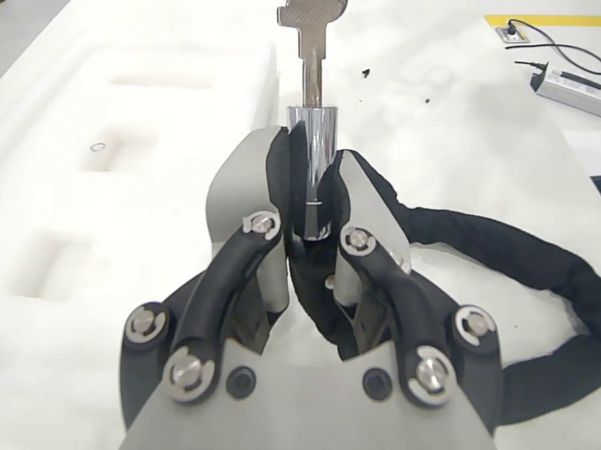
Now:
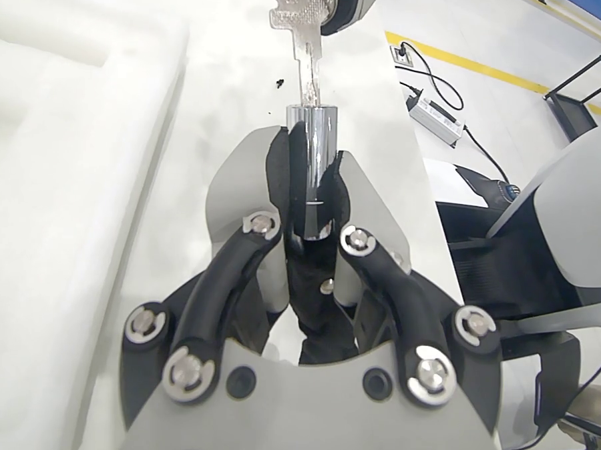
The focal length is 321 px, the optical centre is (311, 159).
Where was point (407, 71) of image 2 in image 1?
[523, 48]
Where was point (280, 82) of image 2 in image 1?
[366, 72]
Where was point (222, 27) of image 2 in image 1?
hidden
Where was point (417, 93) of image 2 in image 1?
[542, 67]
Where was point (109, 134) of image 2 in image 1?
[220, 135]
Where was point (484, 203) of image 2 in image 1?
out of view
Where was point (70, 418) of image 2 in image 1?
hidden
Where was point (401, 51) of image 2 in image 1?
[510, 30]
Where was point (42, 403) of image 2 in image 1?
hidden
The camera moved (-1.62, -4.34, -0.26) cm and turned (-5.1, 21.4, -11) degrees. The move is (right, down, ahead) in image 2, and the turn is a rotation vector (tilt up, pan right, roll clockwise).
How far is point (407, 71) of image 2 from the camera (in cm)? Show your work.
In image 1: (523, 48)
Lens distortion: too large to triangulate
Estimated depth ≈ 164.1 cm
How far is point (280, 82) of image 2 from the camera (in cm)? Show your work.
In image 1: (366, 72)
Lens distortion: small
Without the rotation = (366, 72) rotated by (5.1, -21.4, 11) degrees = (264, 42)
Parallax in y = 42 - 82 = -40 px
Pixels from centre = 42 - 159 = -117 px
Depth = (focal length · move down - pixels from centre · move ahead) / parallax = (321 · (-4.34) - (-117) · (-0.26)) / (-40) = (-1393.14 - 30.42) / (-40) = -1423.56 / (-40) = 35.6 cm
